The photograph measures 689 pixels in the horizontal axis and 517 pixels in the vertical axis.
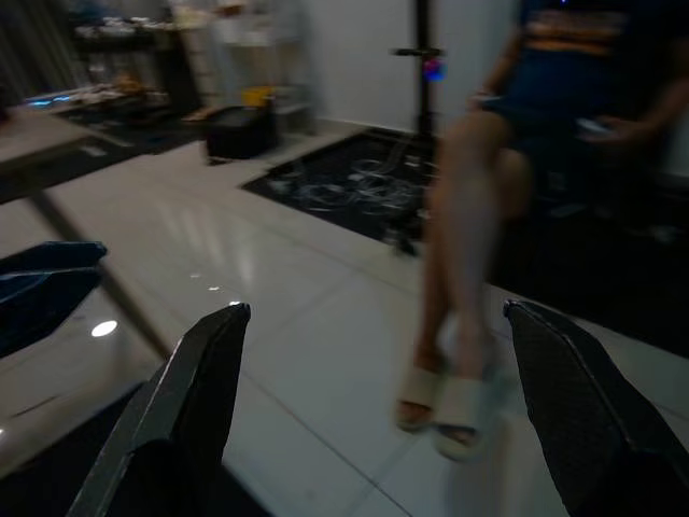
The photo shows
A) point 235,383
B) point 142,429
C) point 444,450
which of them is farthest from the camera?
point 444,450

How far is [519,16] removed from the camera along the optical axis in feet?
3.79

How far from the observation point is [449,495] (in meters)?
0.86

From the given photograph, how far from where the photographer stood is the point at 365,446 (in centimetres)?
96.9

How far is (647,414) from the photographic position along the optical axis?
71 millimetres

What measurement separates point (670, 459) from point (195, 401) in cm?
7.4

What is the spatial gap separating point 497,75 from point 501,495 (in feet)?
3.50

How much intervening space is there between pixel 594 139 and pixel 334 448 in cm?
90.0

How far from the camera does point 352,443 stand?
3.209 feet

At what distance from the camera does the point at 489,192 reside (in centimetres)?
85.8

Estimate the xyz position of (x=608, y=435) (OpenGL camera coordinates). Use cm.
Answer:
(4.2, -2.9, -7.0)

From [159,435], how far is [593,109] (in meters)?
1.17

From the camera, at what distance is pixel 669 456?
65mm

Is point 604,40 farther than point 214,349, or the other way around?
point 604,40

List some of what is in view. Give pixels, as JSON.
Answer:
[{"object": "tiles", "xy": [103, 329]}]

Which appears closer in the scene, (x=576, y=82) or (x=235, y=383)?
(x=235, y=383)

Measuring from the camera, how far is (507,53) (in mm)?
1267

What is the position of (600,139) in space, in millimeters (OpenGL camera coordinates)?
(574, 247, -974)
